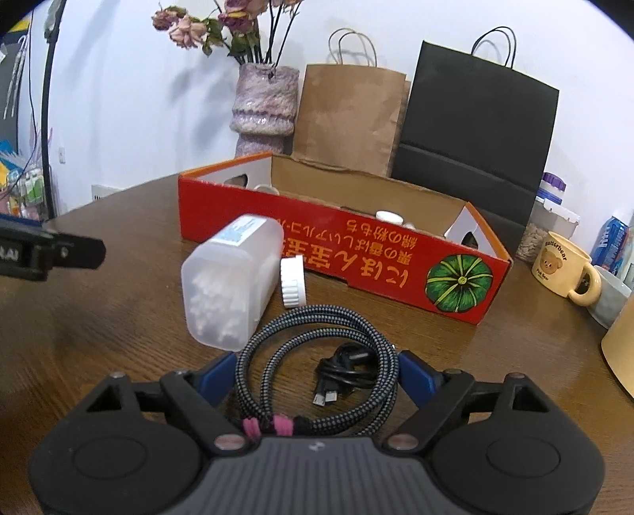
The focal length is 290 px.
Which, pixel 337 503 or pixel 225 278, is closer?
pixel 337 503

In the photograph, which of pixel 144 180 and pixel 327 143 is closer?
pixel 327 143

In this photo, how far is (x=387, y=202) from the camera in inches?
17.18

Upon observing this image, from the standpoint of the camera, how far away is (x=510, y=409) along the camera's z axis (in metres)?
0.06

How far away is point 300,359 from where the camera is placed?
0.17 metres

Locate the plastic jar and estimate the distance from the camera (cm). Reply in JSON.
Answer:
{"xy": [234, 277], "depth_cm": 15.8}

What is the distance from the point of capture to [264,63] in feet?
1.41

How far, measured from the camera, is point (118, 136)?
778mm

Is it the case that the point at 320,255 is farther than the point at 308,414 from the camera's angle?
Yes

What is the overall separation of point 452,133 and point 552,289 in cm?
29.8

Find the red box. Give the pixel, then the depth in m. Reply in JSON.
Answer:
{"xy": [357, 253], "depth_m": 0.249}

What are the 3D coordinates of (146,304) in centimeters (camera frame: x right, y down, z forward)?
(-13.5, 1.5, 20.3)

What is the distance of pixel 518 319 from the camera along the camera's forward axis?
27.6 cm

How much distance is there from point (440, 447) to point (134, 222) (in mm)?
396

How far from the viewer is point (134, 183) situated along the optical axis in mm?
849

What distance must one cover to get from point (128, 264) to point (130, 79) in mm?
908

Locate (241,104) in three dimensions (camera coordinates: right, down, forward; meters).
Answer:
(-0.148, -0.349, 0.476)

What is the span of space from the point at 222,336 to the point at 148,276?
0.392ft

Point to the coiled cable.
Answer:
[317, 357]

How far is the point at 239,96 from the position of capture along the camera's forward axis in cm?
47.4
